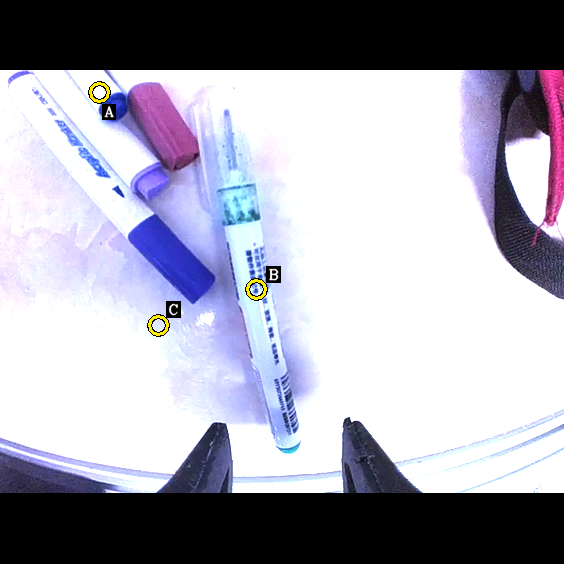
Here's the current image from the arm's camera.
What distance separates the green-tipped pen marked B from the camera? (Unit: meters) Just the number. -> 0.094
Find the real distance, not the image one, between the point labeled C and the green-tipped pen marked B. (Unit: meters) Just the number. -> 0.043
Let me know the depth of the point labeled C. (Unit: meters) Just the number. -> 0.108
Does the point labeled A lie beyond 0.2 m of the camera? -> no
